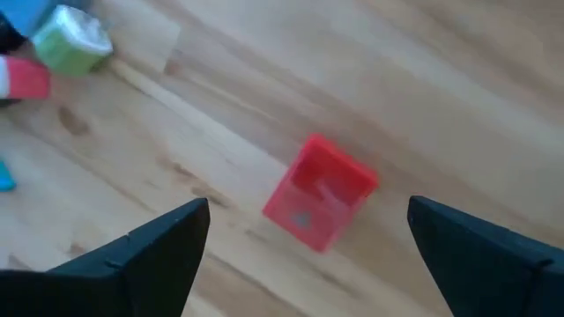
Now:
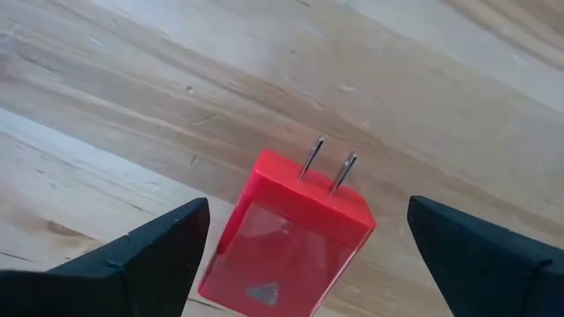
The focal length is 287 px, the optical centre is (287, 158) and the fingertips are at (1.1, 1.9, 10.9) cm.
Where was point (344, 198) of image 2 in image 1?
[359, 166]
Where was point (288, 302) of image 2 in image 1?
[315, 227]
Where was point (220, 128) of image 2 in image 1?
[291, 116]
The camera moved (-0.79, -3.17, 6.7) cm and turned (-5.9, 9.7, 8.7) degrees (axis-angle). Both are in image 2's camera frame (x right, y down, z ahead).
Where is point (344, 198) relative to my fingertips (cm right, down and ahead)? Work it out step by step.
In image 1: (359, 166)
Lens distortion: small
Corrected for the turn = (359, 166) rotated by (5.9, -9.7, -8.7) degrees = (307, 130)
Shift in y = 130 - 198 = -68 px
Pixels from centre = 130 - 158 = -28 px
Depth = (focal length × move down - pixels from centre × move ahead) / shift = (287 × (-3.17) - (-28) × 6.7) / (-68) = (-909.79 - (-187.6)) / (-68) = -722.19 / (-68) = 10.6 cm
Right of the camera = (x - centre x) × depth / focal length = (344 - 287) × 10.6 / 287 = 2.1 cm
Down from the camera = (y - centre y) × depth / focal length = (198 - 158) × 10.6 / 287 = 1.5 cm
Offset = (right, down, depth) - fingertips = (2.1, 1.5, 10.6) - (1.1, 1.9, 10.9) = (1.0, -0.4, -0.3) cm
Would closing now pinch that exact spot? yes
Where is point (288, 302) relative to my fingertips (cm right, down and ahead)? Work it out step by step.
In image 1: (315, 227)
Lens distortion: small
Corrected for the turn = (315, 227) rotated by (5.9, -9.7, -8.7) degrees = (274, 195)
Shift in y = 195 - 302 = -107 px
Pixels from centre = 195 - 158 = 37 px
Depth = (focal length × move down - pixels from centre × move ahead) / shift = (287 × (-3.17) - 37 × 6.7) / (-107) = (-909.79 - 247.9) / (-107) = -1157.69 / (-107) = 10.8 cm
Right of the camera = (x - centre x) × depth / focal length = (288 - 287) × 10.8 / 287 = 0.0 cm
Down from the camera = (y - centre y) × depth / focal length = (302 - 158) × 10.8 / 287 = 5.4 cm
Offset = (right, down, depth) - fingertips = (0.0, 5.4, 10.8) - (1.1, 1.9, 10.9) = (-1.1, 3.5, -0.1) cm
Would closing now pinch that exact spot? no
